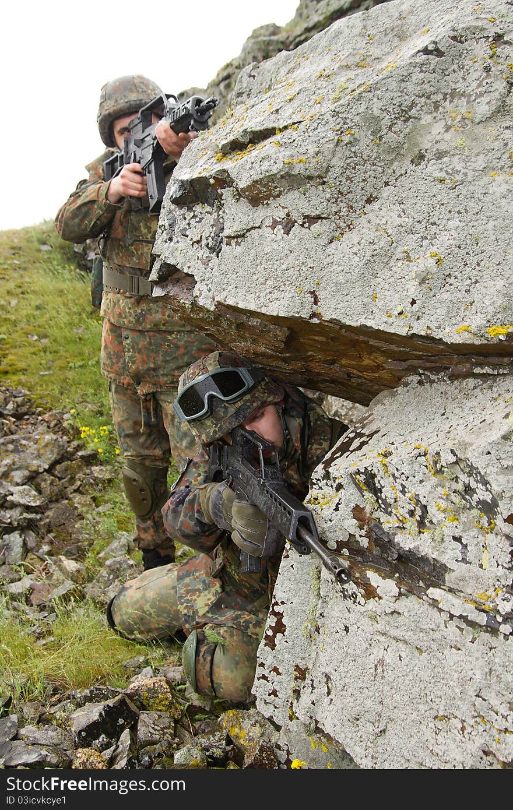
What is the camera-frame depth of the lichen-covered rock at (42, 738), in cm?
225.4
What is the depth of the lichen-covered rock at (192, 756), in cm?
217.8
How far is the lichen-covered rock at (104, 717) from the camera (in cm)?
230.7
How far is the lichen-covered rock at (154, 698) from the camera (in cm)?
252.5
